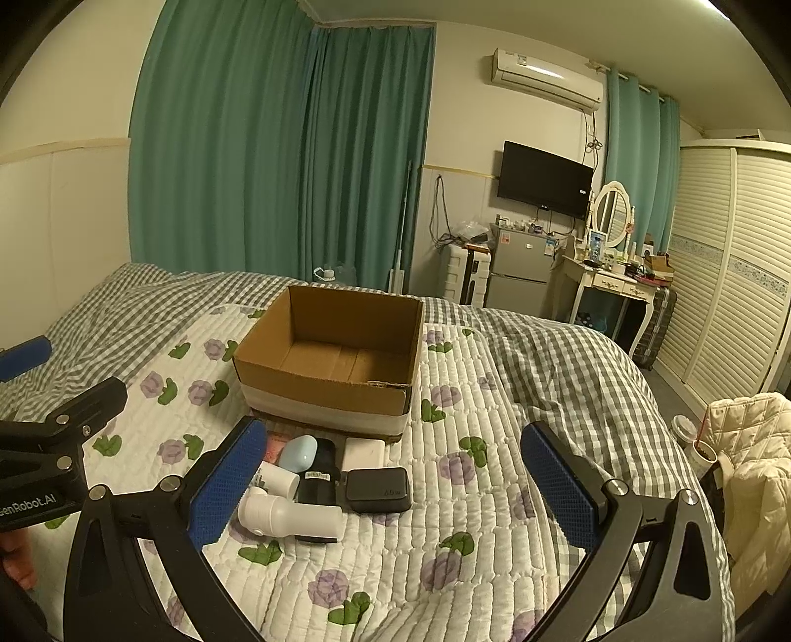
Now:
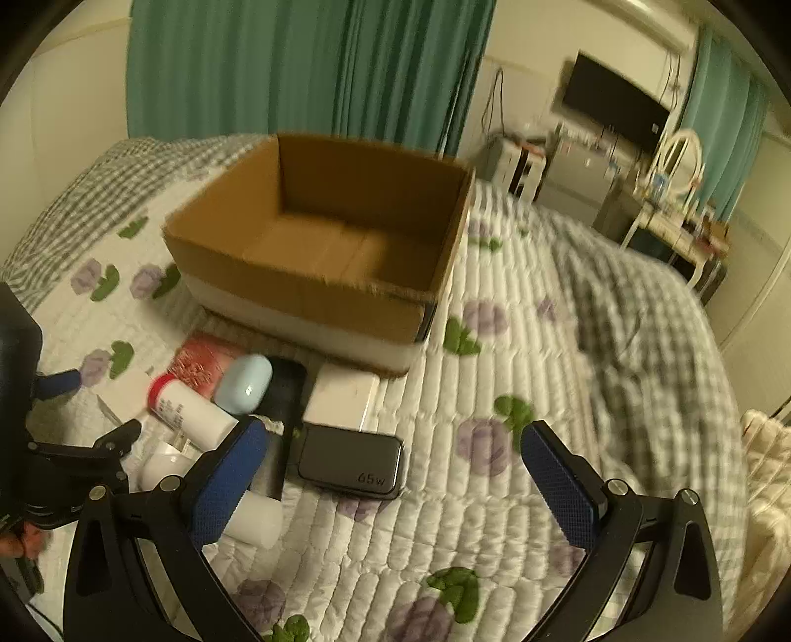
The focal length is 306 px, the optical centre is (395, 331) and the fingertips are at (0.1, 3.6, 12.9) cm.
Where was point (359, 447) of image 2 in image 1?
[380, 476]
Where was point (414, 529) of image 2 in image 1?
[424, 521]
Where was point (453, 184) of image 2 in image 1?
[411, 311]
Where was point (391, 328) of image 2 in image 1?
[386, 406]
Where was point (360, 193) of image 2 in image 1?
[350, 325]
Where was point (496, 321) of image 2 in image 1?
[453, 396]
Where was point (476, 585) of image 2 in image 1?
[470, 537]
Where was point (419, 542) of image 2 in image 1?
[429, 528]
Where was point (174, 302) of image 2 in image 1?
[227, 408]
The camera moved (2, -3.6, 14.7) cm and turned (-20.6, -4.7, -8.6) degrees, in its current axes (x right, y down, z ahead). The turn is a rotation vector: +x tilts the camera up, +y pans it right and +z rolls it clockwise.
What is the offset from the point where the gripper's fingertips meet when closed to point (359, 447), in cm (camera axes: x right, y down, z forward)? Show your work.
Same point in image 1: (380, 476)
Lens distortion: too large to triangulate
Depth ≈ 18.4 cm
Right of the camera ≈ -2.3 cm
Down from the camera ≈ 7.4 cm
Offset = (right, down, depth) − fingertips = (-2.3, 7.4, 18.4) − (0.1, 3.6, 12.9) = (-2.4, 3.8, 5.5) cm
Between the fingers? no
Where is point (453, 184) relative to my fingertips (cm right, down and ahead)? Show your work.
Same point in image 1: (411, 311)
Lens distortion: too large to triangulate
Depth ≈ 27.4 cm
Right of the camera ≈ 5.8 cm
Down from the camera ≈ -14.6 cm
Offset = (right, down, depth) − fingertips = (5.8, -14.6, 27.4) − (0.1, 3.6, 12.9) = (5.7, -18.2, 14.5) cm
Between the fingers? no
